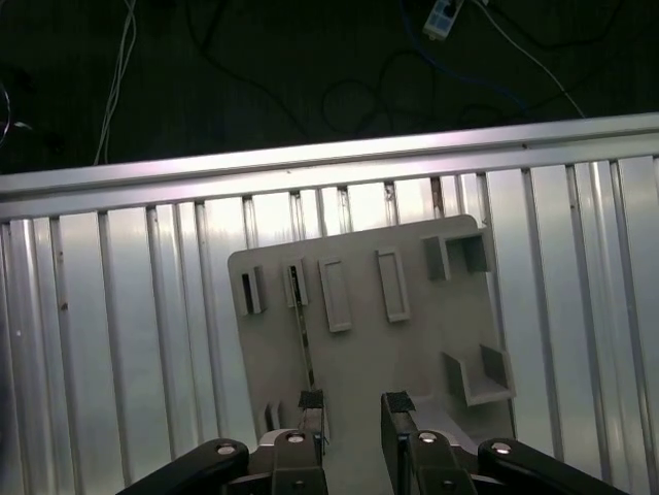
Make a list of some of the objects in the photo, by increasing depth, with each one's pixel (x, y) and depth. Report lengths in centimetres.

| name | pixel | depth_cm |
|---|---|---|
| gray plastic fixture board | [354, 318] | 33.2 |
| white cable | [124, 56] | 117.9 |
| black cable | [201, 46] | 118.3 |
| black cable | [474, 109] | 120.6 |
| black cable | [579, 42] | 123.6 |
| black cable | [623, 45] | 124.6 |

